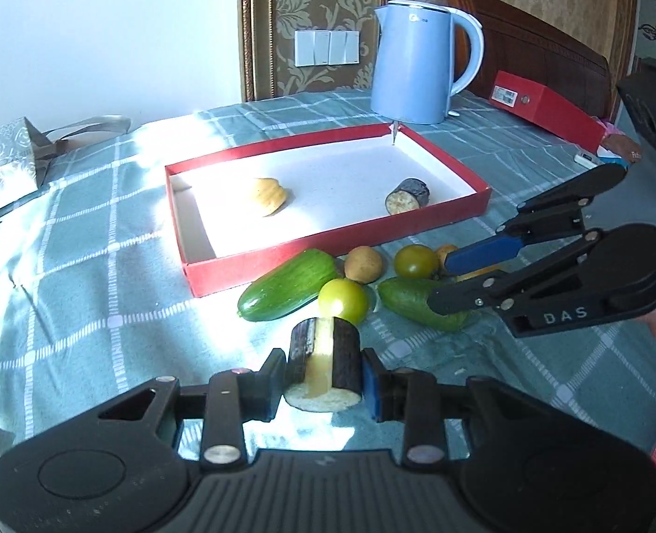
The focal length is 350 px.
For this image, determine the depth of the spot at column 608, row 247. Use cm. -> 12 centimeters
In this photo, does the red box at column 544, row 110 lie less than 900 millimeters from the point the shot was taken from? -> yes
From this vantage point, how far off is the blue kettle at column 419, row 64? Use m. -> 0.52 meters
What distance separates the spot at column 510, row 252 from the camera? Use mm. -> 210 millimeters
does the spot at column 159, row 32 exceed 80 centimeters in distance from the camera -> no
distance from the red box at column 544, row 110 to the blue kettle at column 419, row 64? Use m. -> 0.33 meters
